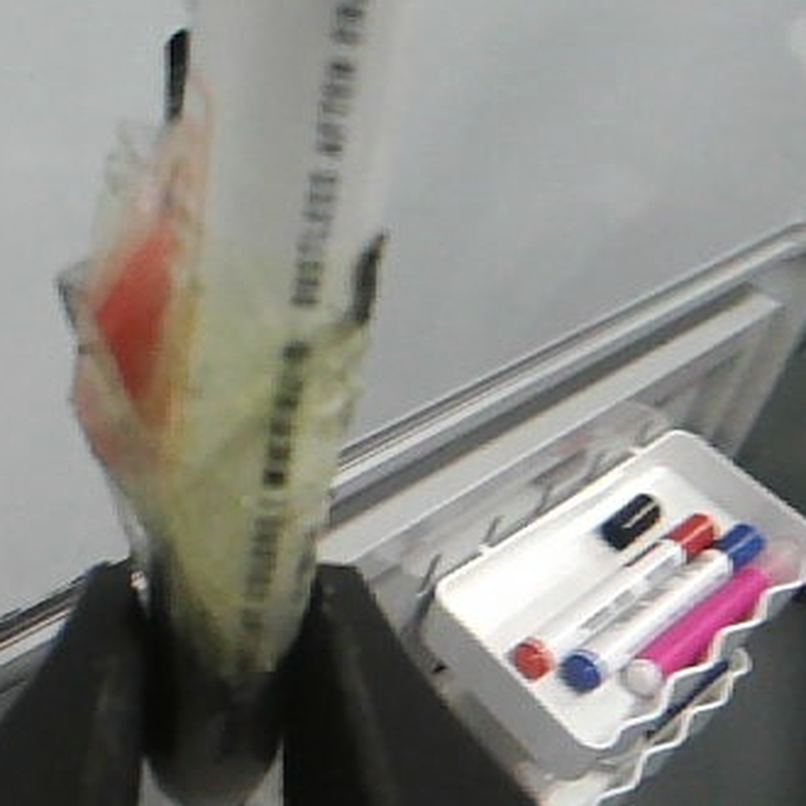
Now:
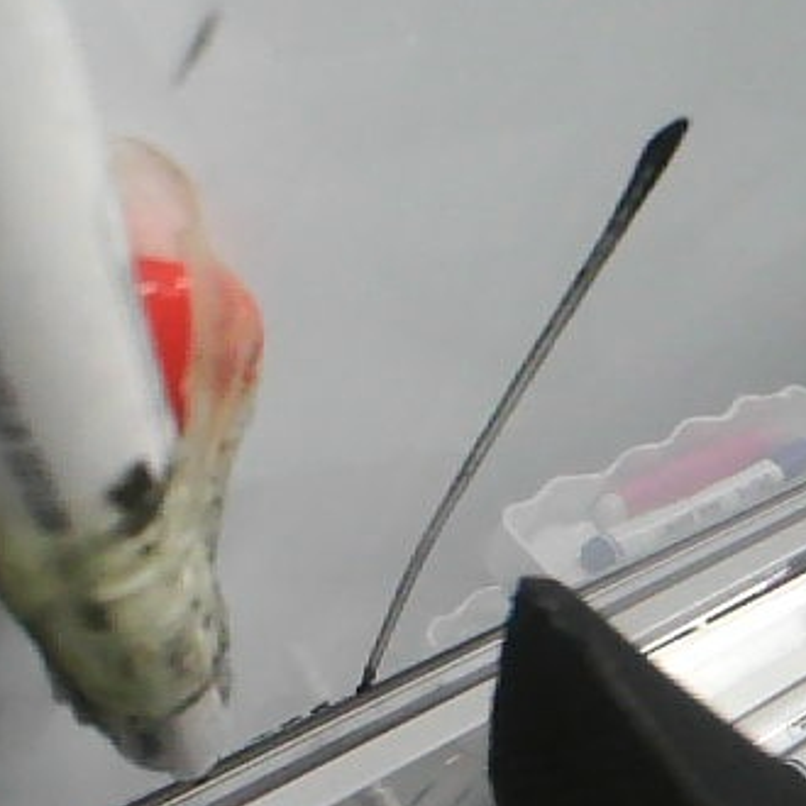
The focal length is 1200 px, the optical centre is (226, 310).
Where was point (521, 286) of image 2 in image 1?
[117, 150]
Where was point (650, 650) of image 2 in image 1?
[438, 579]
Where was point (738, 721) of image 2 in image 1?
[536, 632]
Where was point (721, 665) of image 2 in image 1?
[513, 588]
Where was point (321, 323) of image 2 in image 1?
out of view
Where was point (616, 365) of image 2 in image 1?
hidden
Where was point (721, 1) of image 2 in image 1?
out of view
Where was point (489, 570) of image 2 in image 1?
hidden
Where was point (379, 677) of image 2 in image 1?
hidden
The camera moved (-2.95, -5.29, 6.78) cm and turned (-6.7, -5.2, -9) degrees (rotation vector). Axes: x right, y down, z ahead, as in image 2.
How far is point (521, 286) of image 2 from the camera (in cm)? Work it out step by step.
Match in image 1: (117, 150)
Lens distortion: small
Without the rotation = (117, 150) rotated by (6.7, 5.2, 9) degrees = (263, -1)
Disparity in y = -1 - 286 = -287 px
Pixels from centre = -1 - 310 = -311 px
Depth = (focal length * move down - pixels from centre * move ahead) / disparity = (1200 * (-5.29) - (-311) * 6.78) / (-287) = (-6348 - (-2108.58)) / (-287) = -4239.42 / (-287) = 14.8 cm
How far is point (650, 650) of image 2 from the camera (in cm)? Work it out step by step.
Match in image 1: (438, 579)
Lens distortion: small
Without the rotation = (438, 579) rotated by (6.7, 5.2, 9) degrees = (512, 477)
Disparity in y = 477 - 650 = -173 px
Pixels from centre = 477 - 310 = 167 px
Depth = (focal length * move down - pixels from centre * move ahead) / disparity = (1200 * (-5.29) - 167 * 6.78) / (-173) = (-6348 - 1132.26) / (-173) = -7480.26 / (-173) = 43.2 cm
